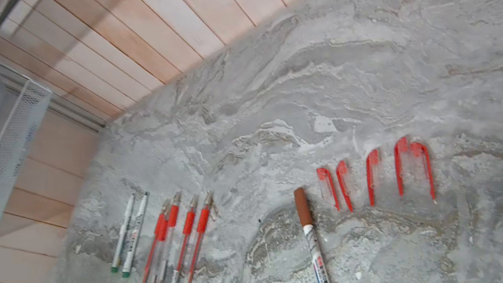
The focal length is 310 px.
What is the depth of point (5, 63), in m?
0.700
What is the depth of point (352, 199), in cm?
30.0
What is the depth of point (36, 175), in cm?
74.7
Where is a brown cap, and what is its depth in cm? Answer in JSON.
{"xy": [305, 218], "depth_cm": 31.4}
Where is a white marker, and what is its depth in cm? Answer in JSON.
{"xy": [122, 233], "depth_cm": 53.7}
